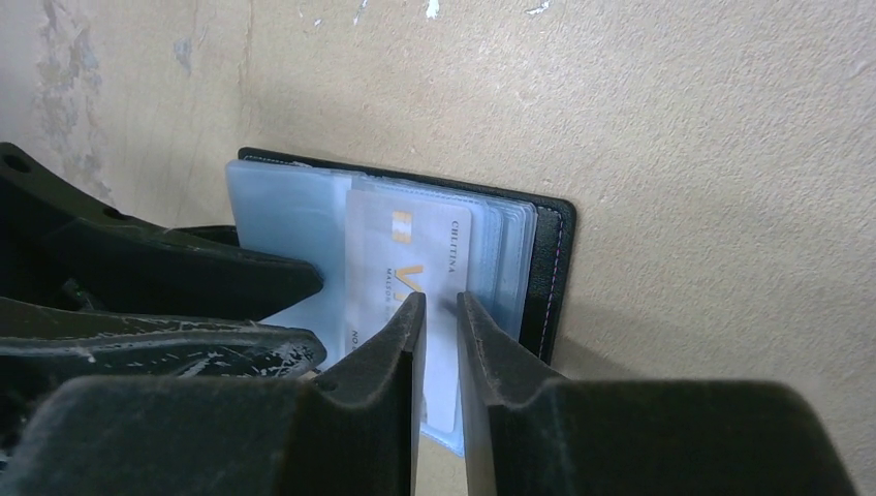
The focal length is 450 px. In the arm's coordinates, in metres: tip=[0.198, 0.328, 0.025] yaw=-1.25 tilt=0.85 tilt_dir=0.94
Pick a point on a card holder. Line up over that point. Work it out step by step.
Card holder: at (558, 217)
Spot straight below the gripper: (450, 296)
Offset right in the picture ≈ 0.034 m
Offset up in the picture ≈ 0.030 m
Picture right, in the arm's axes = (cos(yaw), sin(yaw)) = (cos(-1.25), sin(-1.25)) = (0.315, -0.949)
Picture up, in the arm's axes = (-sin(yaw), cos(yaw)) = (0.949, 0.315)
Move = offset right · picture right + offset up · picture up = 0.034 · (0.315, -0.949) + 0.030 · (0.949, 0.315) = (0.039, -0.023) m
Goal = tip + move = (0.198, 0.328) + (0.039, -0.023) = (0.237, 0.305) m
Length of the move = √(0.039² + (-0.023)²) = 0.045 m
Lined up already (within 0.02 m)? 0.045 ≥ 0.02, so no
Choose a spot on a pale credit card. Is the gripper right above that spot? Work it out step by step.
Pale credit card: at (409, 235)
Spot straight below the gripper: (450, 296)
Offset right in the picture ≈ -0.017 m
Offset up in the picture ≈ 0.019 m
Picture right, in the arm's axes = (cos(yaw), sin(yaw)) = (cos(-1.25), sin(-1.25)) = (0.315, -0.949)
Picture up, in the arm's axes = (-sin(yaw), cos(yaw)) = (0.949, 0.315)
Move = offset right · picture right + offset up · picture up = -0.017 · (0.315, -0.949) + 0.019 · (0.949, 0.315) = (0.013, 0.022) m
Goal = tip + move = (0.198, 0.328) + (0.013, 0.022) = (0.211, 0.350) m
Length of the move = √(0.013² + 0.022²) = 0.026 m
Lined up (within 0.02 m)? 0.026 ≥ 0.02, so no
